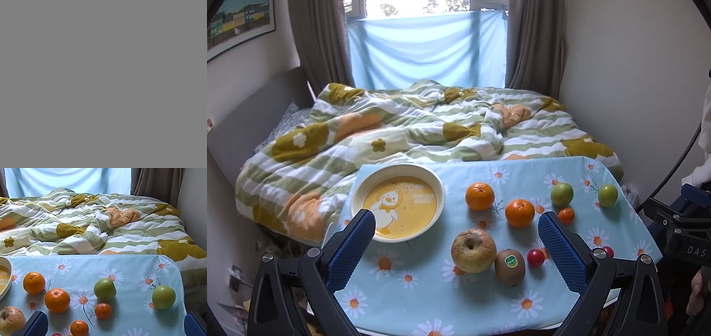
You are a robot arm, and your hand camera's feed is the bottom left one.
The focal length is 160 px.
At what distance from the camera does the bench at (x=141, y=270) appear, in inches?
approx. 17.3 in
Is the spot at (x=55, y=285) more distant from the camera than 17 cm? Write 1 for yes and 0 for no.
1
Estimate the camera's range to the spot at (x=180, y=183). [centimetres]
approx. 122.2 cm
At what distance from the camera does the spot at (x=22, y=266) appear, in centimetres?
approx. 46.0 cm
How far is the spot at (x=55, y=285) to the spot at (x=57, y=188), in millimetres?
approx. 1241 mm
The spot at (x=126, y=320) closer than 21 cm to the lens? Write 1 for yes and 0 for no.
0
